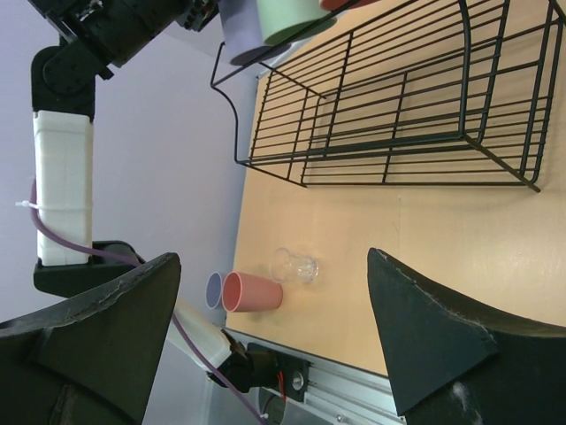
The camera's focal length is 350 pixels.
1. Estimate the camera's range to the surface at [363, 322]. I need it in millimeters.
532mm.
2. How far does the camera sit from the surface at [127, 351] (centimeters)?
10.2cm.
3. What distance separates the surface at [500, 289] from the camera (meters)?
0.390m.
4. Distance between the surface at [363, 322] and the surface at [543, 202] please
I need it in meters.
0.287m.
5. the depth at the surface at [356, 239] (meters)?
0.580m.
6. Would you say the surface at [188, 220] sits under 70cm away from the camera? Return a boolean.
False
